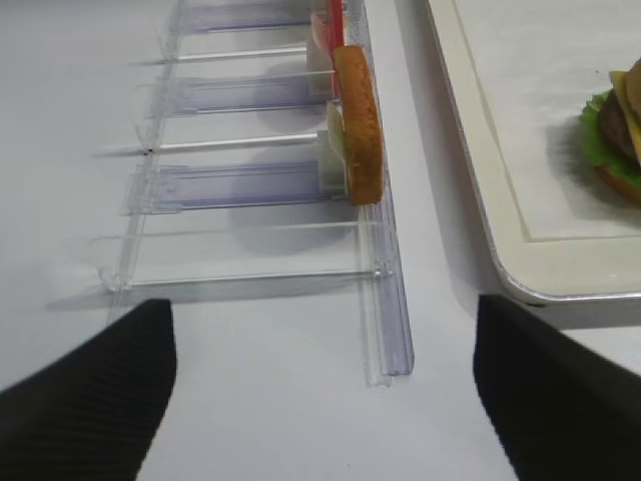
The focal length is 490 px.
Question: Which object lies further away from the lens, the point at (586, 443) or the point at (348, 280)?
Answer: The point at (348, 280).

Question: Tell me the distance between the camera and the point at (93, 308).
Answer: 298 mm.

Question: Going by depth from the camera, is the point at (231, 251) the nearer one relative to the point at (33, 408)? (yes/no)
Answer: No.

Question: Is it the point at (296, 128) or the point at (520, 281) that's closer to the camera?
Answer: The point at (520, 281).

Question: How far is the point at (93, 308) to the point at (296, 128)?
Answer: 182 mm.

